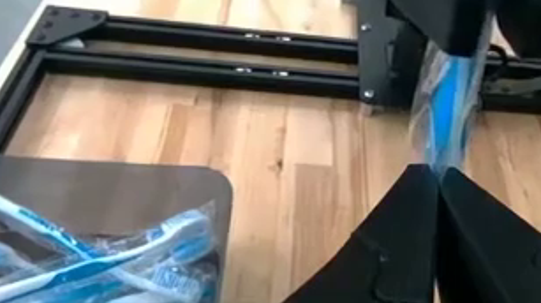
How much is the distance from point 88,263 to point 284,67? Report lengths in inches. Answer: around 11.1in
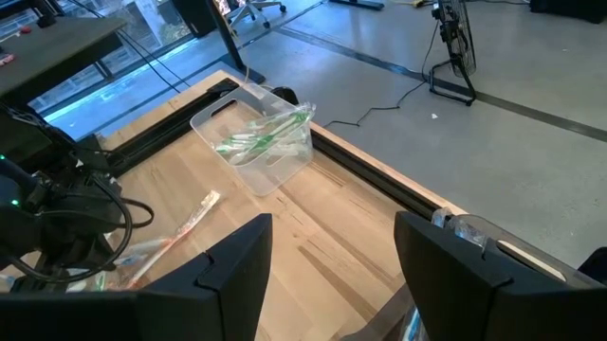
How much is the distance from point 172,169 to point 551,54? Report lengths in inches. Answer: around 91.0in
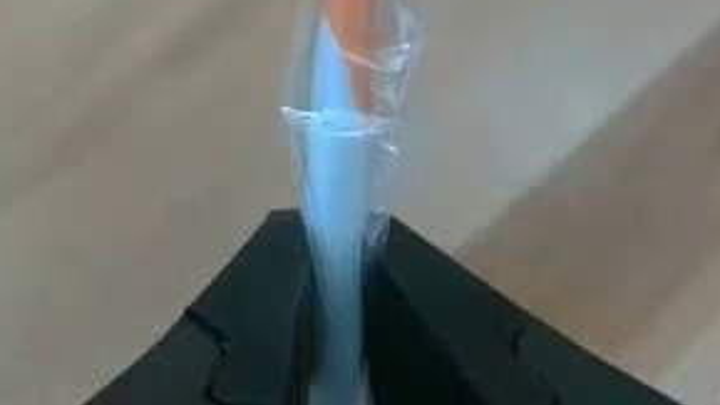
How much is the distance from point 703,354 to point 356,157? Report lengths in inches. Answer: around 4.3in
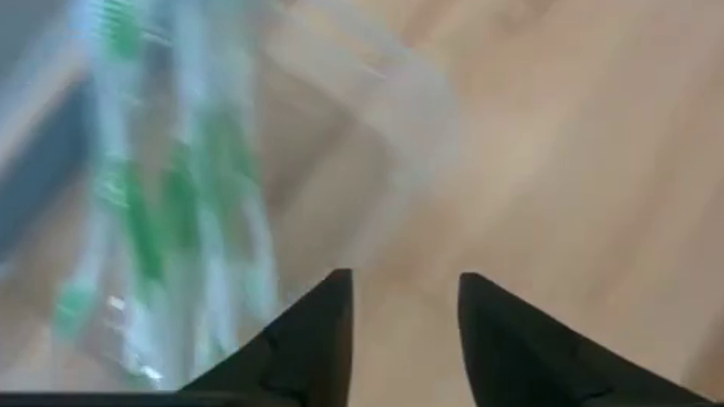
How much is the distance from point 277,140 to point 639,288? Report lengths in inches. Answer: around 8.2in
